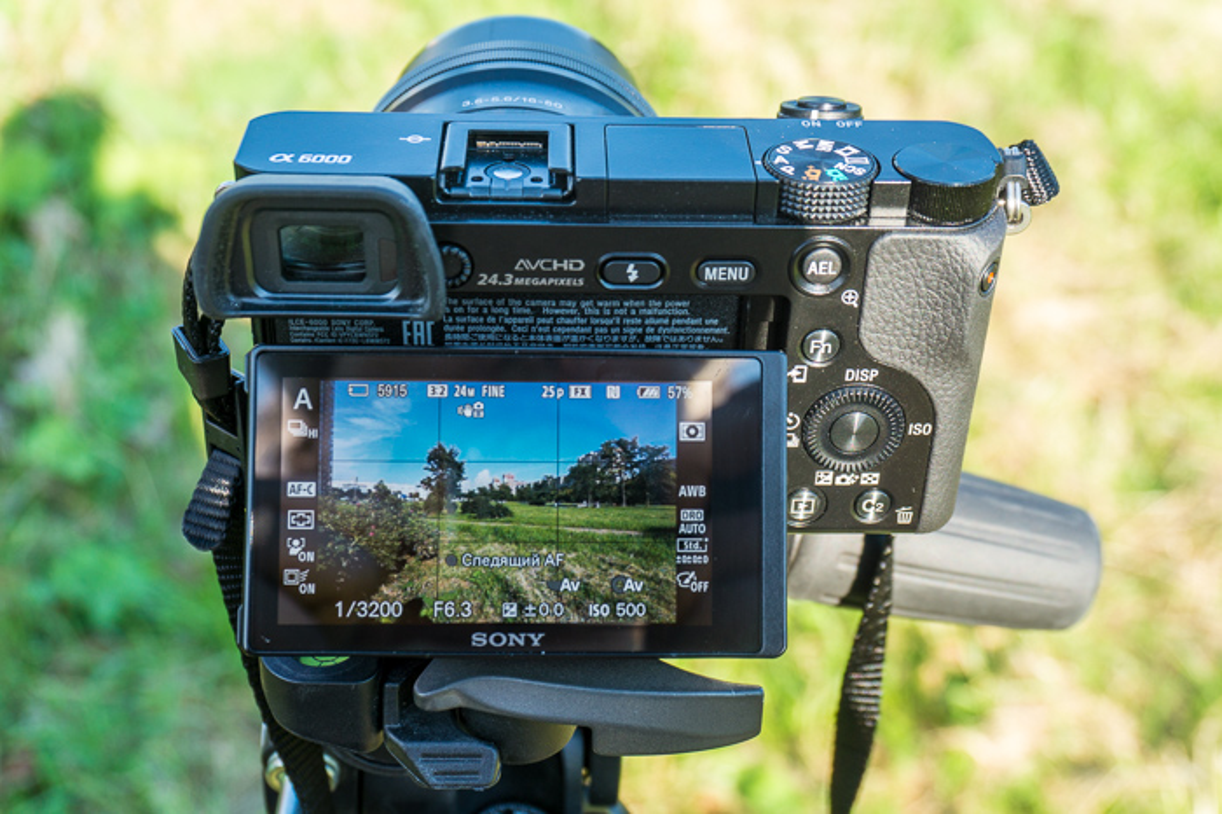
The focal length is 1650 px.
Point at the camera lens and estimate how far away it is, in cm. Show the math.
Location: (515, 74)
Edges: (404, 74), (631, 77)
Apparent span = √((631 − 404)² + (77 − 74)²) = 227 px
True span ≈ 4.0 cm
Depth = focal length × true span / apparent span = 1650 × 4.0 / 227 = 29.1 cm
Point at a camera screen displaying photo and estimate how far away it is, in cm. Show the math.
Location: (512, 502)
Edges: (250, 502), (774, 502)
Apparent span = 774 − 250 = 524 px
True span ≈ 7.9 cm
Depth = focal length × true span / apparent span = 1650 × 7.9 / 524 = 24.9 cm
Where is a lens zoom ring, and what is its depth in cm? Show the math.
Location: (517, 55)
Edges: (405, 72), (643, 96)
Apparent span = √((643 − 405)² + (96 − 72)²) = 239 px
True span ≈ 4.2 cm
Depth = focal length × true span / apparent span = 1650 × 4.2 / 239 = 29.0 cm
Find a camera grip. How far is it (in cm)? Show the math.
Location: (934, 331)
Edges: (931, 229), (938, 526)
Apparent span = √((938 − 931)² + (526 − 229)²) = 297 px
True span ≈ 4.6 cm
Depth = focal length × true span / apparent span = 1650 × 4.6 / 297 = 25.6 cm
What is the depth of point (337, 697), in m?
0.25
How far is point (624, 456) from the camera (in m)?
0.25
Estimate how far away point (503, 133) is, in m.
0.25
